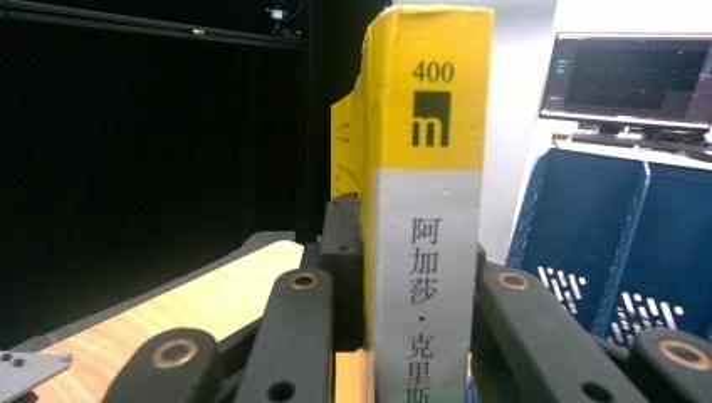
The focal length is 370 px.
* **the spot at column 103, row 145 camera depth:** 1.09 metres.
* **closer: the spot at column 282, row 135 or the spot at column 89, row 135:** The spot at column 89, row 135.
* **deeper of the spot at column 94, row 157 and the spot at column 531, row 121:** The spot at column 531, row 121.
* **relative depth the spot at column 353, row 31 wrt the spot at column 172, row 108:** 0.27 metres.
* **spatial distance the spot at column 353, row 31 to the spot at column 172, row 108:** 0.78 metres.
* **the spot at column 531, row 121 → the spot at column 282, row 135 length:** 1.13 metres.
